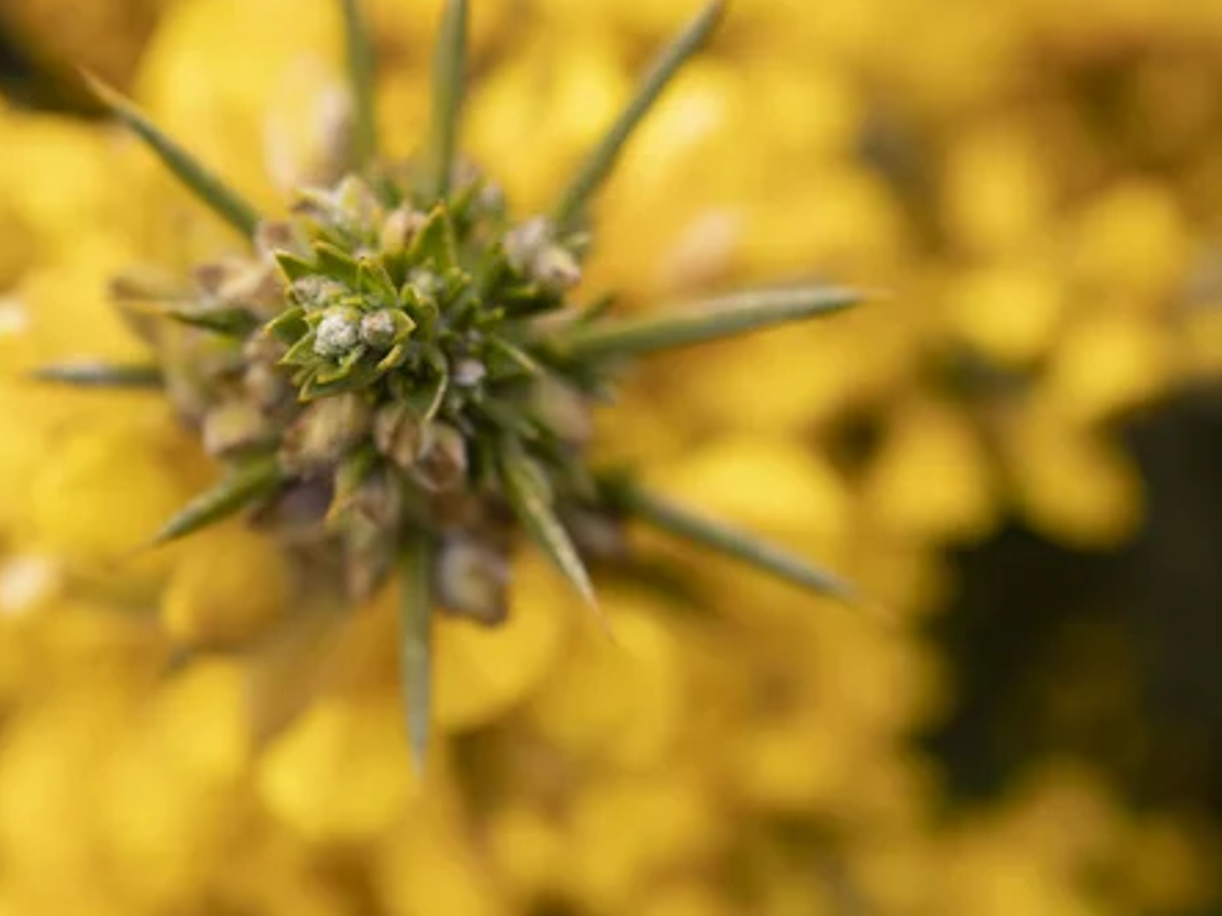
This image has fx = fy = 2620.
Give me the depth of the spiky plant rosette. approximately 125 millimeters
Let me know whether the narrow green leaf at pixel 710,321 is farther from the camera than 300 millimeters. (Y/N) N
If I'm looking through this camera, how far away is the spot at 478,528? approximately 140 millimeters
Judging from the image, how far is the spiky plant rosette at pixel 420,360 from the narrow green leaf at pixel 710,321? approximately 17 millimeters
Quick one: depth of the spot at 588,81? approximately 165 millimeters
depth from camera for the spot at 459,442 approximately 127 millimeters
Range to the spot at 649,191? approximately 161 millimeters
